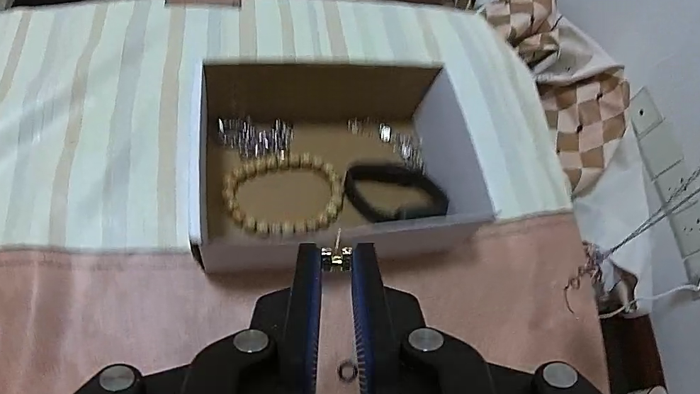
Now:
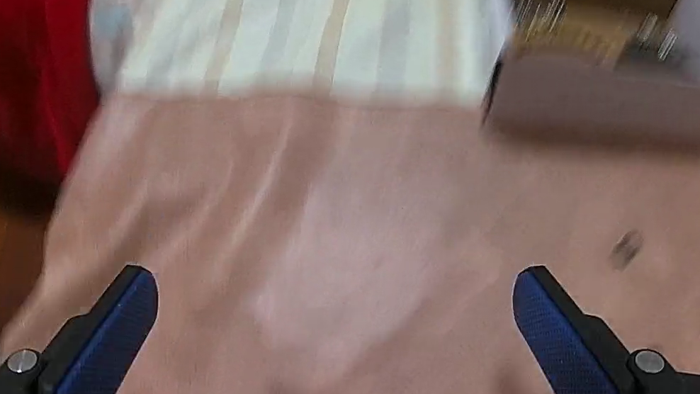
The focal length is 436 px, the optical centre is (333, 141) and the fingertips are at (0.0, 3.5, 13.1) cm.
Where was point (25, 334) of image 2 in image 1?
out of view
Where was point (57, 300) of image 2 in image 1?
out of view
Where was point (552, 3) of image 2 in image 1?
[274, 130]
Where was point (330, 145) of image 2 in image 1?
[72, 304]
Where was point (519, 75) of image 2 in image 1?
[218, 252]
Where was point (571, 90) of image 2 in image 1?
[270, 257]
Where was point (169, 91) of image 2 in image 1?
out of view
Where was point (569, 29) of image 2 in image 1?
[290, 160]
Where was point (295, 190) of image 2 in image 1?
[51, 350]
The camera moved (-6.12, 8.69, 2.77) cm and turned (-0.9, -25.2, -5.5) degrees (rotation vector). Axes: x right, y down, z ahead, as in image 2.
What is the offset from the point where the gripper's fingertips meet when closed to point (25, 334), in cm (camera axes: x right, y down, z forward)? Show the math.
In image 1: out of view, so can't triangulate
Depth ≈ 19.4 cm
Right of the camera ≈ -18.5 cm
Down from the camera ≈ 11.6 cm
Offset = (right, down, depth) - fingertips = (-18.5, 11.6, 19.4) - (0.0, 3.5, 13.1) = (-18.5, 8.1, 6.3) cm
Between the fingers? no
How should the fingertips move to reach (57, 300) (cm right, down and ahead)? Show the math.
In image 1: out of view, so can't triangulate
Depth ≈ 20.4 cm
Right of the camera ≈ -16.1 cm
Down from the camera ≈ 9.2 cm
Offset = (right, down, depth) - fingertips = (-16.1, 9.2, 20.4) - (0.0, 3.5, 13.1) = (-16.1, 5.7, 7.3) cm
Between the fingers? no
